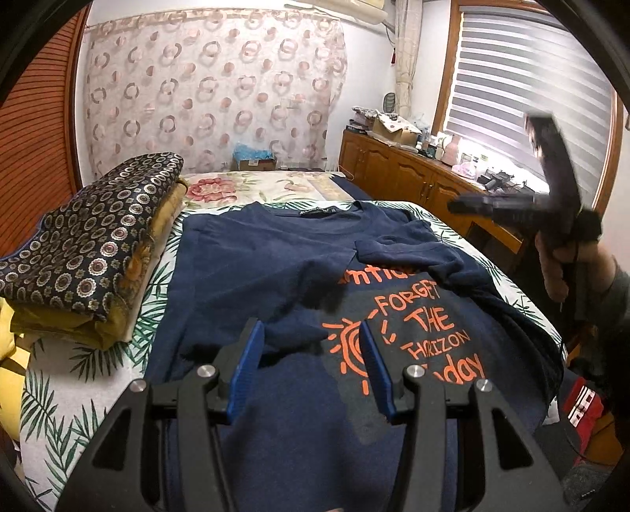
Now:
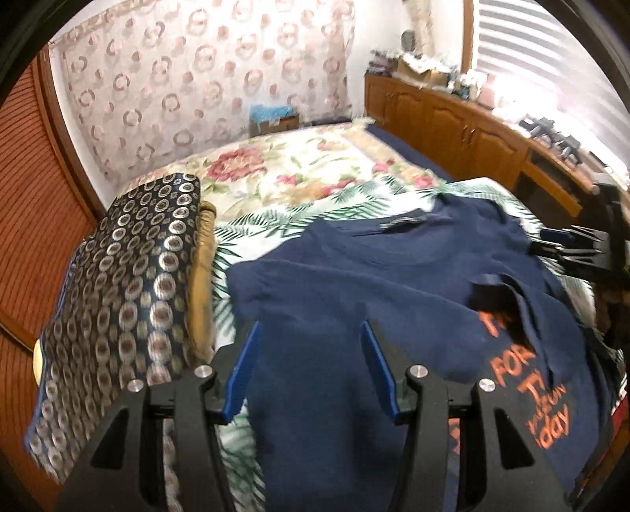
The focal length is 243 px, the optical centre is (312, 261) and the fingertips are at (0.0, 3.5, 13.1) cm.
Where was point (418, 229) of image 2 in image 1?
[328, 217]
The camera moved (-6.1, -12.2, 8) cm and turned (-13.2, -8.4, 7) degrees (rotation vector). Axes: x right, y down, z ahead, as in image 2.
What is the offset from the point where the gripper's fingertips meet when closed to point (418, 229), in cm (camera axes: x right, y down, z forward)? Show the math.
Match in image 1: (328, 217)
Lens distortion: small
With the camera's turn undone = (328, 217) rotated by (13.2, 8.4, -7) degrees = (357, 150)
Disparity in y = 150 - 229 = -79 px
Pixels from centre = 150 - 261 = -111 px
Depth = (focal length × move down - pixels from centre × move ahead) / disparity = (243 × (-12.2) - (-111) × 8) / (-79) = (-2964.6 - (-888)) / (-79) = -2076.6 / (-79) = 26.3 cm
Right of the camera ≈ 12.3 cm
Down from the camera ≈ -3.7 cm
From the fingertips = (right, down, depth) - fingertips = (12.3, -3.7, 26.3) - (0.0, 3.5, 13.1) = (12.3, -7.2, 13.2) cm
Would closing now pinch that exact spot? no
